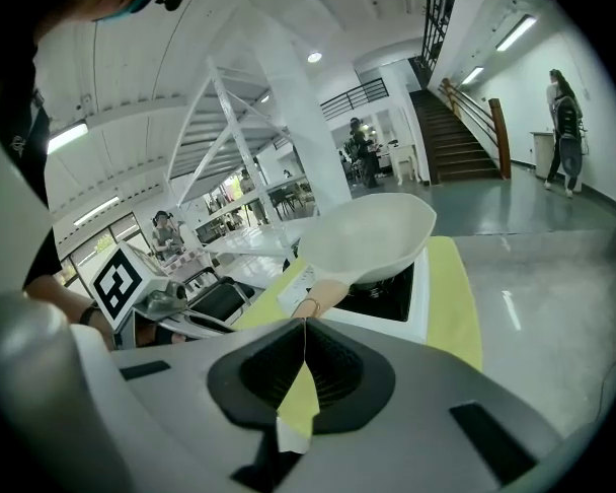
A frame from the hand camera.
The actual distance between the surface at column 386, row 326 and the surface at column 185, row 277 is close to 2.20 m.
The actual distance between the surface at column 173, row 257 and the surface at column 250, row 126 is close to 1.91 m.
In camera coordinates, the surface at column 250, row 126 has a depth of 0.81 m.
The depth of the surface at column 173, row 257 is 1.66 m.
